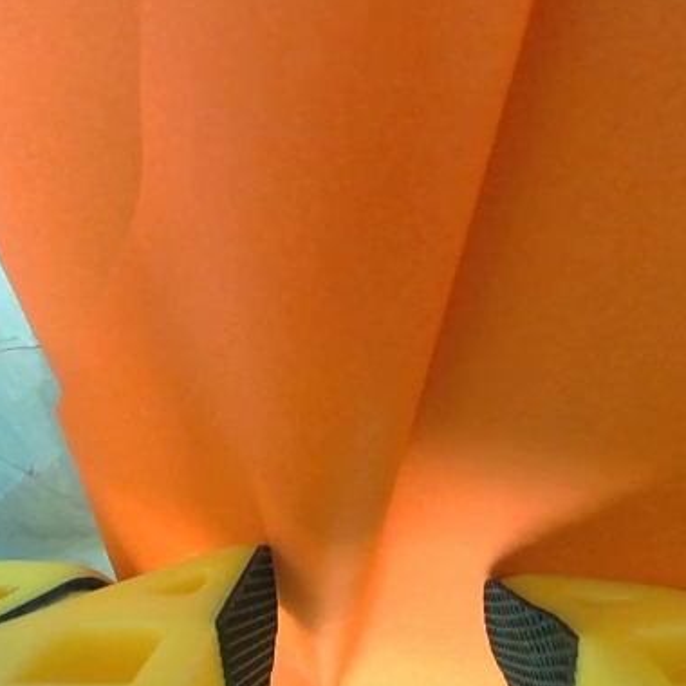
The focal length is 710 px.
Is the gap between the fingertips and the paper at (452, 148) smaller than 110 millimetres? yes
